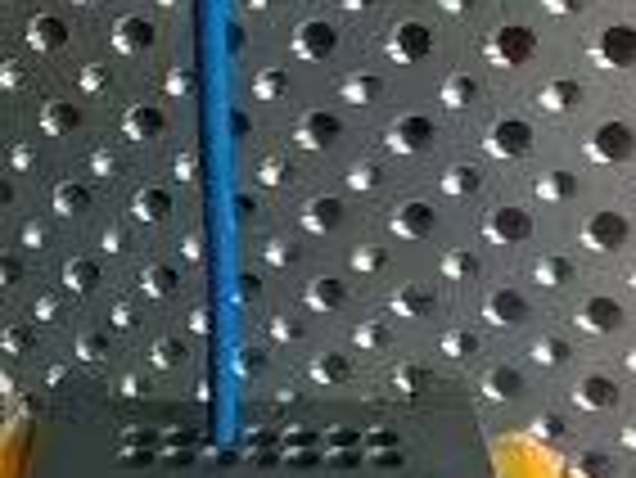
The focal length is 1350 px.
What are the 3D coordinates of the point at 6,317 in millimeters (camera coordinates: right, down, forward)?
(-78, 20, 334)

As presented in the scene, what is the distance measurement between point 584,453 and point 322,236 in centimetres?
7.9

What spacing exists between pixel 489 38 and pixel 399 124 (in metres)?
0.027

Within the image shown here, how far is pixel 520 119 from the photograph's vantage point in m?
0.282

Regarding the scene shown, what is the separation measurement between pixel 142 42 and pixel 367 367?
0.298 feet

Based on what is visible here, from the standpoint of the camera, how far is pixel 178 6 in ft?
0.944

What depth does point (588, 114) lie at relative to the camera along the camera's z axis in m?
0.279

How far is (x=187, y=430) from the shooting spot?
123 mm

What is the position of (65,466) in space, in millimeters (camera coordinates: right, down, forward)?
(-22, 20, 116)

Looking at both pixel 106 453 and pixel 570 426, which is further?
pixel 570 426

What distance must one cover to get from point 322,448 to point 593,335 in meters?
0.190

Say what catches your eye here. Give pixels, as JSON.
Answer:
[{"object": "blue cable", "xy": [218, 87]}]

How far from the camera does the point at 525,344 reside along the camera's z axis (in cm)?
30.5

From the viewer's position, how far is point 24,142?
310 mm

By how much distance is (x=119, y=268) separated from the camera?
0.320 metres

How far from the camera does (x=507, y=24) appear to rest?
10.79 inches

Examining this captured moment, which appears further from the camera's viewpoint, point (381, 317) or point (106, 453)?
point (381, 317)
